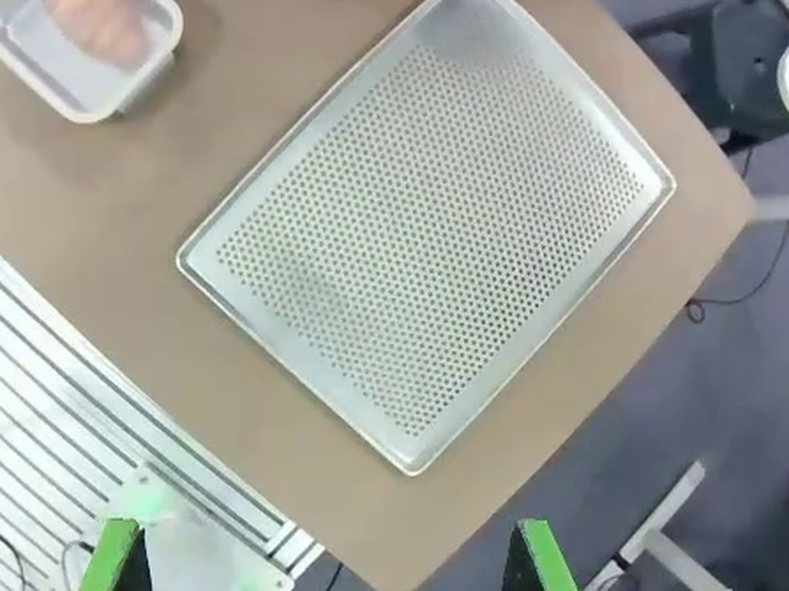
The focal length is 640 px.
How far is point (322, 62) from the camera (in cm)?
54.4
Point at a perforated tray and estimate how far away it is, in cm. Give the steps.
Position in the image: (422, 230)
Edge pixels: (316, 106), (553, 330)
Size in pixels = sqrt((553 - 316)**2 + (330 - 106)**2) = 326 px
Real size ~ 30.8 cm
Depth = focal length * real size / size in pixels = 640 * 30.8 / 326 = 60.5 cm
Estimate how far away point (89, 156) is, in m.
0.547
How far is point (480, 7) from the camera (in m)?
0.541
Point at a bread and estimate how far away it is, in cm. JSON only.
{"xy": [94, 7], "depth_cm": 48.1}
